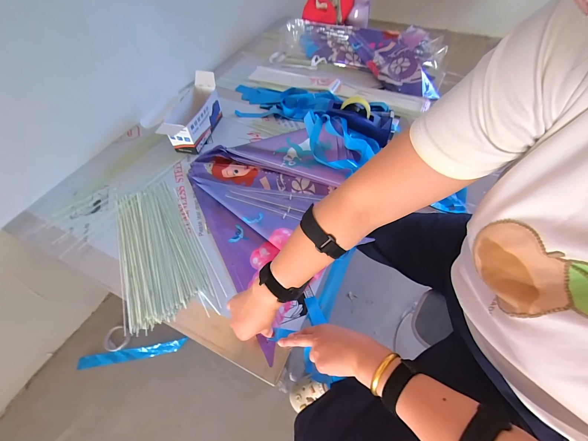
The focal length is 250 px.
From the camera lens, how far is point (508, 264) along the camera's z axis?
0.761ft

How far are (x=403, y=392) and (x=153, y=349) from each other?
907 millimetres

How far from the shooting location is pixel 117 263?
0.60 meters

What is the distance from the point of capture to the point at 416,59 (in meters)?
1.08

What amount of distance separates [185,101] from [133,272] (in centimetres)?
54.6

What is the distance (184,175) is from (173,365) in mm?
680

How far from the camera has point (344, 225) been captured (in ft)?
1.09

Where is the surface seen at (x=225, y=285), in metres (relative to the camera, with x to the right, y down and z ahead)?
(-0.148, 0.141, 0.553)

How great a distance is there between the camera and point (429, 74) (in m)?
1.06

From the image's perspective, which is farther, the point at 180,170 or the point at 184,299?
the point at 180,170

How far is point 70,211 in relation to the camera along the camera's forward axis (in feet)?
2.25

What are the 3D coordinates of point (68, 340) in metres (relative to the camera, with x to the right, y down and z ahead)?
(-0.829, 0.442, 0.931)

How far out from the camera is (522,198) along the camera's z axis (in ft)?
0.70

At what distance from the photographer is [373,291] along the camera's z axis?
39.18 inches

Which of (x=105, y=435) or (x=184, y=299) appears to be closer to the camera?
(x=184, y=299)

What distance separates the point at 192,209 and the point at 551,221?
671 mm

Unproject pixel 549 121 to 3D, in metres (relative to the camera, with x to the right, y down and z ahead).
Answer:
(0.192, -0.075, 0.191)

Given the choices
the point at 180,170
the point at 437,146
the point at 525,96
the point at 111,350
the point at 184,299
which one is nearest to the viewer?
the point at 525,96

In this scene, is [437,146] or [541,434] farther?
[541,434]

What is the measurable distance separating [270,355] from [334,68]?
1.14m

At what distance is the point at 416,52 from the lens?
1.11 m

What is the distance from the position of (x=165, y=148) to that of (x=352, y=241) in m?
0.72

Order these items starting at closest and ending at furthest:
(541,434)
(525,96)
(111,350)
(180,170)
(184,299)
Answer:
(525,96)
(541,434)
(184,299)
(180,170)
(111,350)
